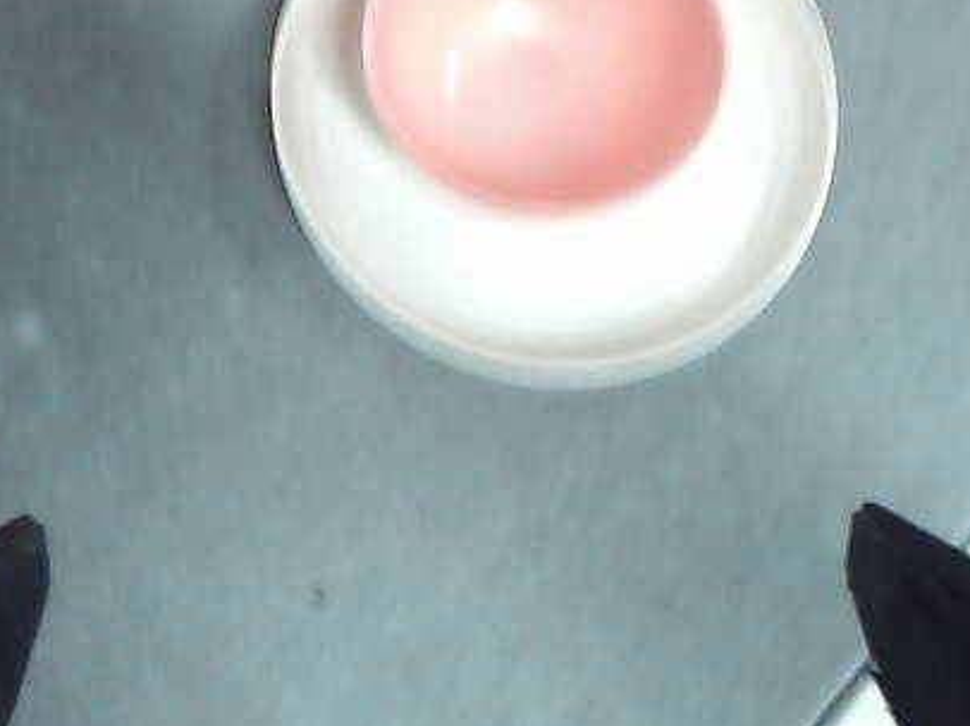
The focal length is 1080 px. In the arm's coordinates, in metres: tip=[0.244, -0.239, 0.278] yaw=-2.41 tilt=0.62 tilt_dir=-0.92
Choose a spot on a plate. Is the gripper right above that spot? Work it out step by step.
Plate: pixel (627, 306)
Spot straight below the gripper: (415, 557)
Offset right in the picture: about 0.075 m
Offset up in the picture: about 0.087 m
Picture right, in the arm's axes = (cos(yaw), sin(yaw)) = (cos(-2.41), sin(-2.41)) = (-0.744, -0.668)
Picture up, in the arm's axes = (-sin(yaw), cos(yaw)) = (0.668, -0.744)
Move = offset right * picture right + offset up * picture up = 0.075 * (-0.744, -0.668) + 0.087 * (0.668, -0.744) = (0.002, -0.115) m
New position = tip + move = (0.244, -0.239) + (0.002, -0.115) = (0.246, -0.354) m
Distance to move = sqrt(0.002^2 + (-0.115)^2) = 0.115 m
Lined up (within 0.02 m)? 0.115 >= 0.02, so no
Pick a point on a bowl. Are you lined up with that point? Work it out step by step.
Bowl: pixel (543, 41)
Spot straight below the gripper: (415, 557)
Offset right in the picture: about 0.047 m
Offset up in the picture: about 0.187 m
Picture right, in the arm's axes = (cos(yaw), sin(yaw)) = (cos(-2.41), sin(-2.41)) = (-0.744, -0.668)
Picture up, in the arm's axes = (-sin(yaw), cos(yaw)) = (0.668, -0.744)
Move = offset right * picture right + offset up * picture up = 0.047 * (-0.744, -0.668) + 0.187 * (0.668, -0.744) = (0.090, -0.171) m
New position = tip + move = (0.244, -0.239) + (0.090, -0.171) = (0.334, -0.410) m
Distance to move = sqrt(0.090^2 + (-0.171)^2) = 0.193 m
Lined up (within 0.02 m)? 0.193 >= 0.02, so no
